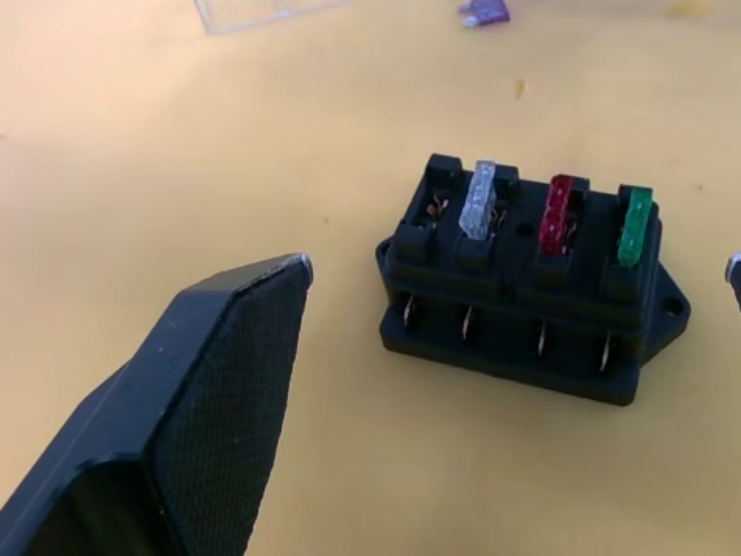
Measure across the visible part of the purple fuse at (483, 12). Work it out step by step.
True size ≈ 1.8 cm
Endpoints: (465, 20), (505, 4)
Size in the image = √((505 − 465)² + (20 − 4)²) = 43 px
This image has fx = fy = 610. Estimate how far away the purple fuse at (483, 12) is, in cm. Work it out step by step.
Distance from the camera = focal length × true size ÷ size in the image = 610 × 1.8 ÷ 43 = 25.5 cm
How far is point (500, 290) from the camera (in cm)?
13.6
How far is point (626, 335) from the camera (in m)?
0.131
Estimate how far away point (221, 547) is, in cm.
6.7
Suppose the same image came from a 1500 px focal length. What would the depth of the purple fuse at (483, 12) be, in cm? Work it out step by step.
Distance from the camera = focal length × true size ÷ size in the image = 1500 × 1.8 ÷ 43 = 62.8 cm
